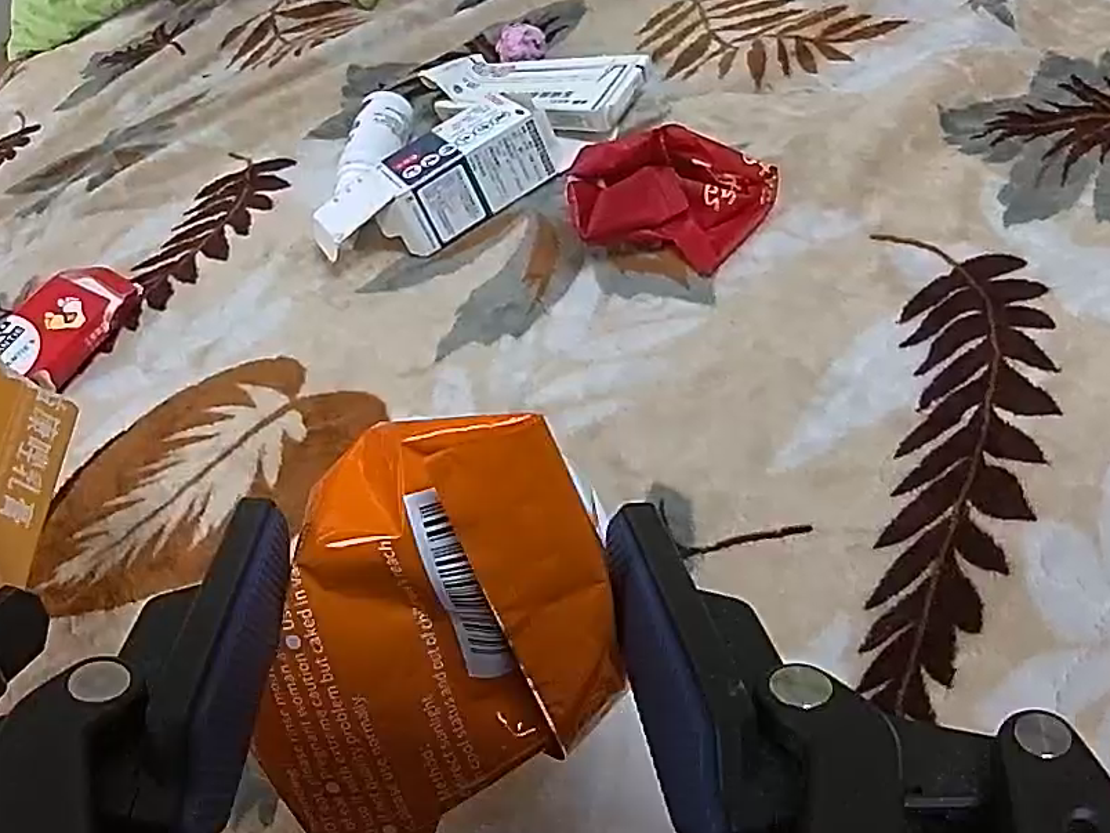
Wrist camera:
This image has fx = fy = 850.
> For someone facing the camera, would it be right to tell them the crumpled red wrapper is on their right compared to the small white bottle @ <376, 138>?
no
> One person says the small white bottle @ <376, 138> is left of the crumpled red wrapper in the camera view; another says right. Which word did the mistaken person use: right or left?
right
